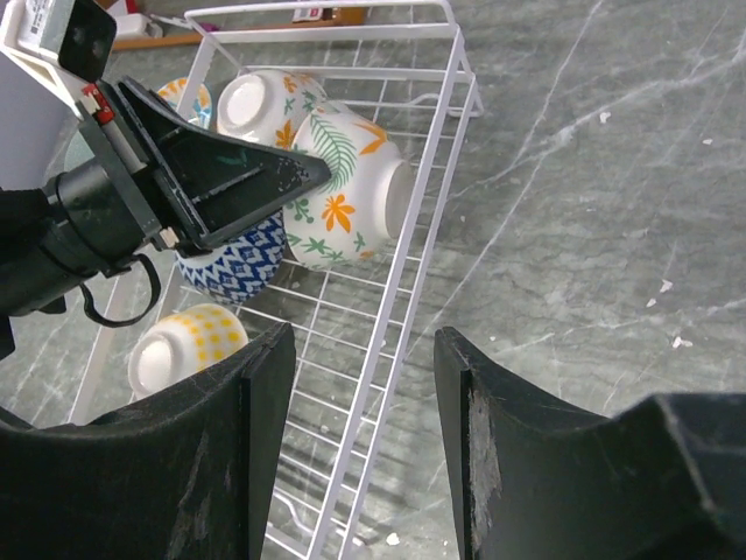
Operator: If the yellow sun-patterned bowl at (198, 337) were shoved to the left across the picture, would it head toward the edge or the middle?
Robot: the edge
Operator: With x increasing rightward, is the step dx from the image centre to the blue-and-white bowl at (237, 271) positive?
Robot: no
